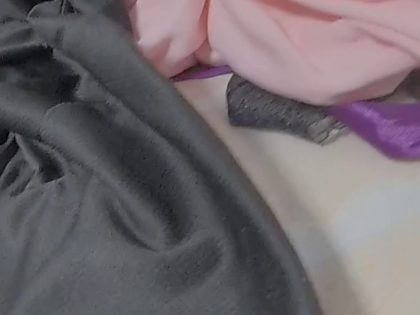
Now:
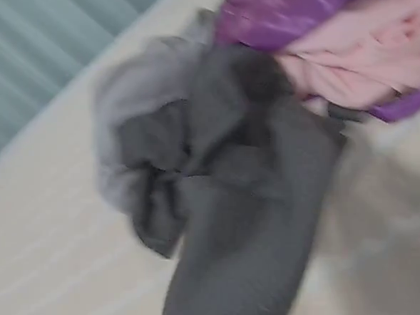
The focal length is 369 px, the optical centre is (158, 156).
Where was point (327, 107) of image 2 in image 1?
[236, 95]
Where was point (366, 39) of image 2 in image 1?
out of view
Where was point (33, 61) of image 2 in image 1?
out of view
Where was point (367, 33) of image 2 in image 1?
out of view
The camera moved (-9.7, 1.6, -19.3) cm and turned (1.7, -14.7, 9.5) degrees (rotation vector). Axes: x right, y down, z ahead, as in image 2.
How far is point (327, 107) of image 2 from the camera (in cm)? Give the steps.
In image 1: (236, 95)
Lens distortion: too large to triangulate
Depth by eye ≈ 32.5 cm
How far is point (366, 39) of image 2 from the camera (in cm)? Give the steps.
In image 1: out of view, so can't triangulate
Depth by eye ≈ 28.2 cm
